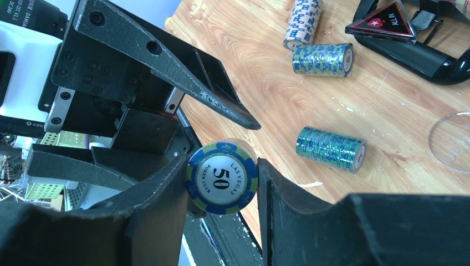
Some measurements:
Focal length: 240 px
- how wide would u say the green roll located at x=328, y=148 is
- 3.6 centimetres
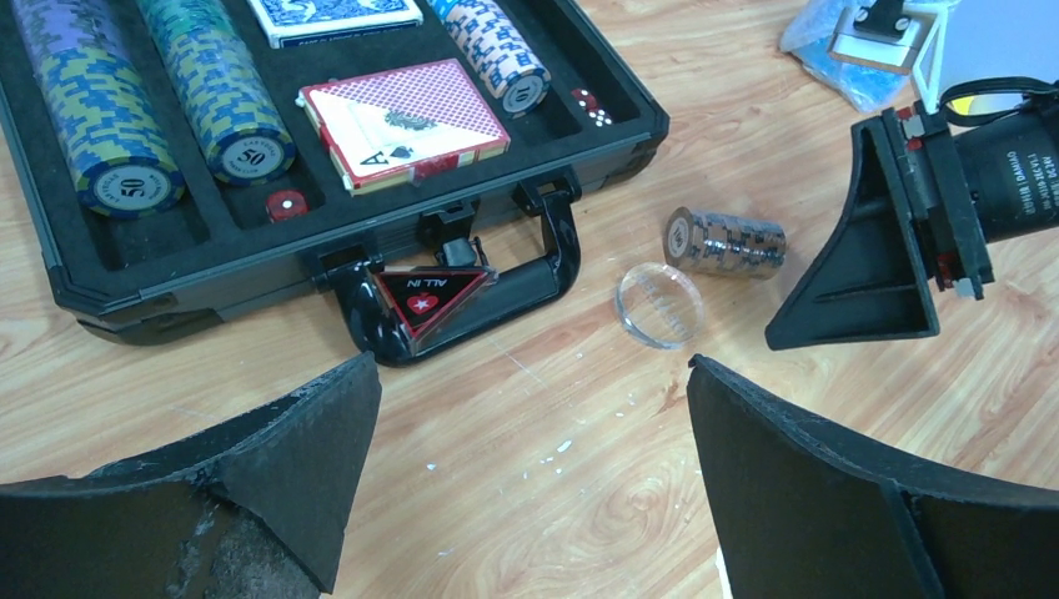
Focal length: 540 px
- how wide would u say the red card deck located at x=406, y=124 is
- 9.0 centimetres
